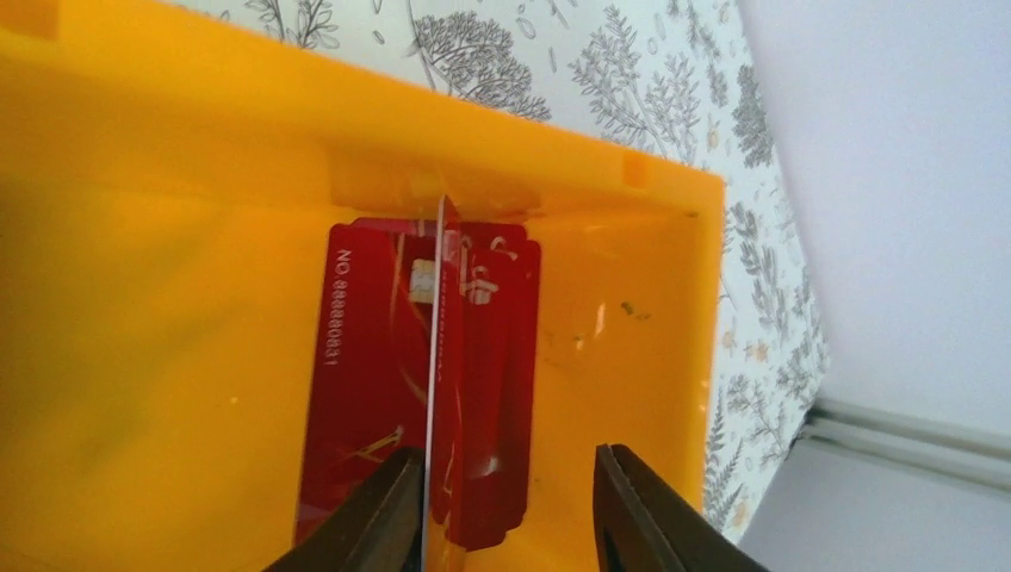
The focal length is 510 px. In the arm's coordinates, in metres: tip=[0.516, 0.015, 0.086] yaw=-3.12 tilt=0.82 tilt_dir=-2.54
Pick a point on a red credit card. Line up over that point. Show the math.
Red credit card: pixel (373, 339)
Going straight down, the gripper lands at: (418, 428)
Gap right in the image ≈ -0.008 m
Gap up in the image ≈ 0.022 m
Image right, in the arm's axes = (cos(yaw), sin(yaw)) = (cos(-3.12), sin(-3.12)) = (-1.000, -0.022)
Image up, in the arm's axes = (-sin(yaw), cos(yaw)) = (0.022, -1.000)
Move = gap right × image right + gap up × image up = -0.008 × (-1.000, -0.022) + 0.022 × (0.022, -1.000) = (0.008, -0.022) m
Goal = tip + move = (0.516, 0.015) + (0.008, -0.022) = (0.524, -0.007) m
Length of the move = √(0.008² + (-0.022)²) = 0.023 m
Lined up before moving (within 0.02 m)? 0.023 ≥ 0.02, so no
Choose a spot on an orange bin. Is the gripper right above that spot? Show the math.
Orange bin: pixel (187, 304)
Going straight down, the gripper lands at: (418, 428)
Gap right in the image ≈ -0.043 m
Gap up in the image ≈ 0.031 m
Image right, in the arm's axes = (cos(yaw), sin(yaw)) = (cos(-3.12), sin(-3.12)) = (-1.000, -0.022)
Image up, in the arm's axes = (-sin(yaw), cos(yaw)) = (0.022, -1.000)
Move = gap right × image right + gap up × image up = -0.043 × (-1.000, -0.022) + 0.031 × (0.022, -1.000) = (0.044, -0.030) m
Goal = tip + move = (0.516, 0.015) + (0.044, -0.030) = (0.560, -0.015) m
Length of the move = √(0.044² + (-0.030)²) = 0.053 m
Lined up (within 0.02 m)? 0.053 ≥ 0.02, so no
